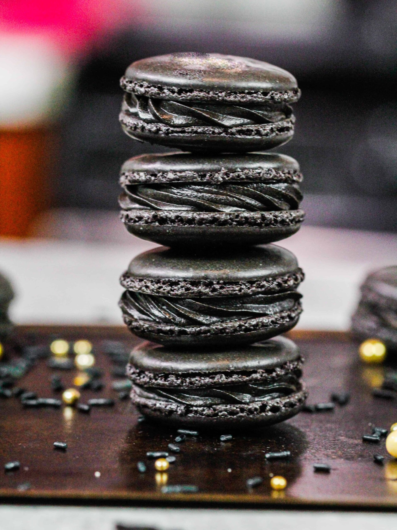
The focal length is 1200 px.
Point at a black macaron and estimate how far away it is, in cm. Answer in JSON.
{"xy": [211, 199], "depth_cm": 28.9}
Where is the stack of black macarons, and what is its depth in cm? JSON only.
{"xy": [212, 241], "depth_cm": 29.3}
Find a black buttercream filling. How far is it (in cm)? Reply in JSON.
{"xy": [204, 308], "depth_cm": 29.2}
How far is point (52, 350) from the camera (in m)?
0.386
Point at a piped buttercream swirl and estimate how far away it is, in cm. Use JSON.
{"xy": [213, 196], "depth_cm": 28.9}
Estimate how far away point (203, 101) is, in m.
0.286
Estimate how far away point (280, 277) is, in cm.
29.9
